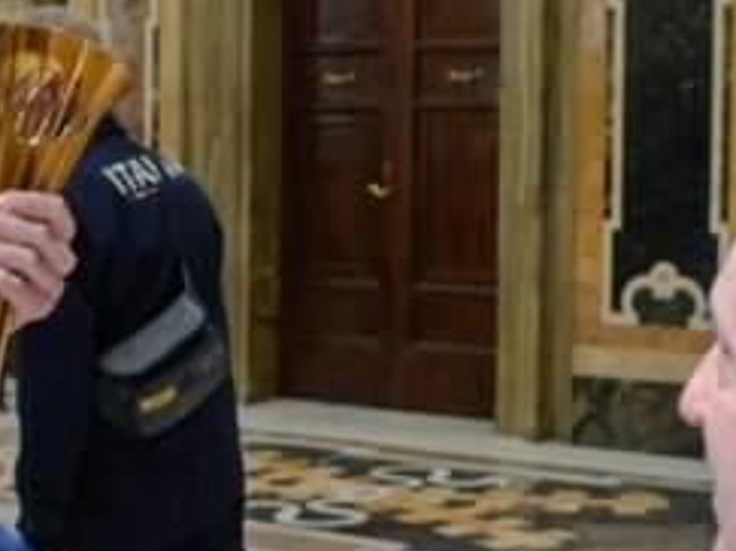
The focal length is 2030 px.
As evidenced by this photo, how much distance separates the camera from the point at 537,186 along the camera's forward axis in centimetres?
840

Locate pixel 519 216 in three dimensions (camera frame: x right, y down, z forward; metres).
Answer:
(0.63, -0.25, 8.44)

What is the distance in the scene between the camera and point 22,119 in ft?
6.26

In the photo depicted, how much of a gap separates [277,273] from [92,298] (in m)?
6.09

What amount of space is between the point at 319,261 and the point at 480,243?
92cm

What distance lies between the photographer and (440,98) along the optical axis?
903 centimetres

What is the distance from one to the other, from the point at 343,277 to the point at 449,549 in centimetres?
327

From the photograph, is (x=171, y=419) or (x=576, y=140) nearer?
(x=171, y=419)

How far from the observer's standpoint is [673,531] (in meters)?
6.61

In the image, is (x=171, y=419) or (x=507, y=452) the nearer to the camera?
(x=171, y=419)

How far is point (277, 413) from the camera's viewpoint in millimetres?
9226

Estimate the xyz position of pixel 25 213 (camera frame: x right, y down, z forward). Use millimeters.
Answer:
(-317, -57, 1867)

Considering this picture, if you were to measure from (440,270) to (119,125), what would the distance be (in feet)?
17.9

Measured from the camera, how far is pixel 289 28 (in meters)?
9.55

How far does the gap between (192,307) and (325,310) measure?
5.98m

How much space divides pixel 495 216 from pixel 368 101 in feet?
2.89

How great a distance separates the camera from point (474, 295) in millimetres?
8976

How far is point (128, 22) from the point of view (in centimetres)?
978

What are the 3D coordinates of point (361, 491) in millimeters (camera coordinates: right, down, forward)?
(-23, 772, 7281)

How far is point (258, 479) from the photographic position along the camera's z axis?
24.9 ft
